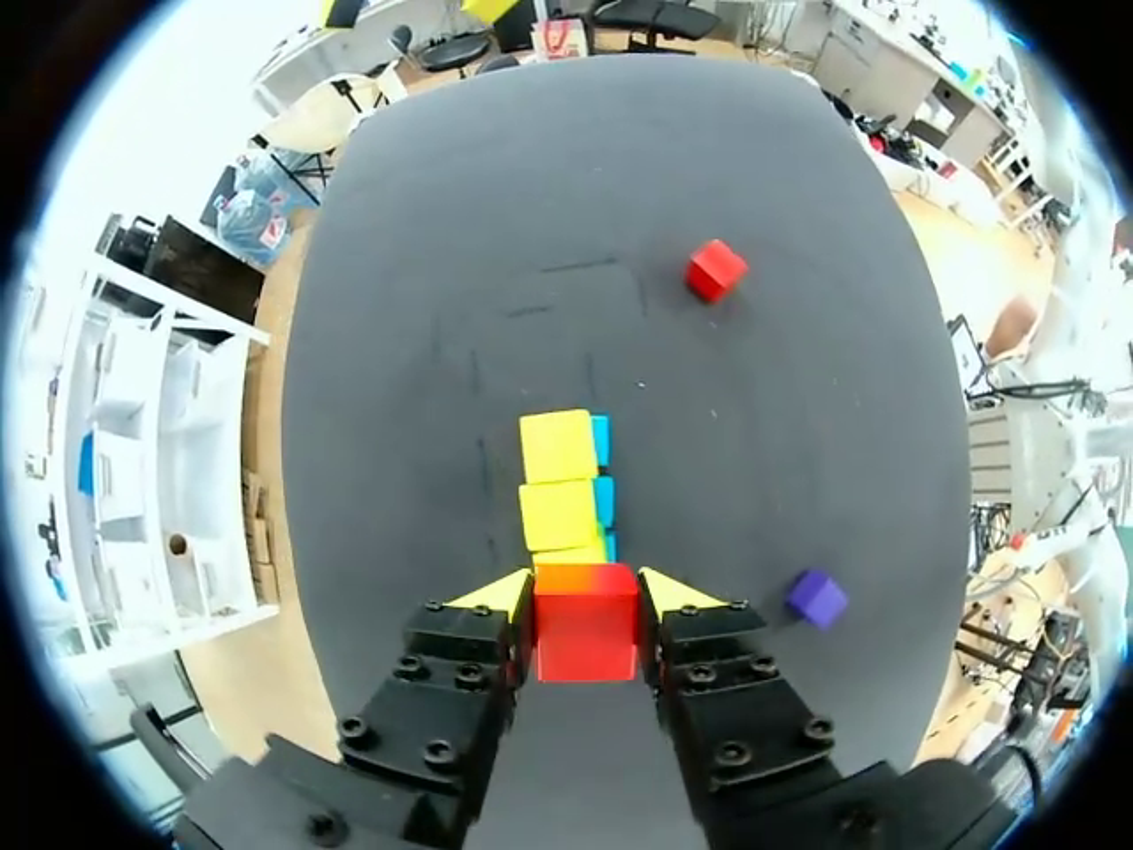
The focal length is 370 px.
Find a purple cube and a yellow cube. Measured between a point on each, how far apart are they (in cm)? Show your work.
Purple cube: at (816, 597), depth ≈ 20.1 cm
Yellow cube: at (556, 441), depth ≈ 16.6 cm
Offset across the image ≈ 20.3 cm
Depth offset = 20.1 − 16.6 = 3.5 cm
Straight-line distance = √(offset across the image² + depth offset²) = √(20.3² + 3.5²) = 20.6 cm
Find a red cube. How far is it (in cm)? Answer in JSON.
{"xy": [717, 266], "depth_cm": 22.8}
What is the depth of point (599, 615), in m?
0.096
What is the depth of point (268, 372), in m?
1.077
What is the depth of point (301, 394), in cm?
27.6
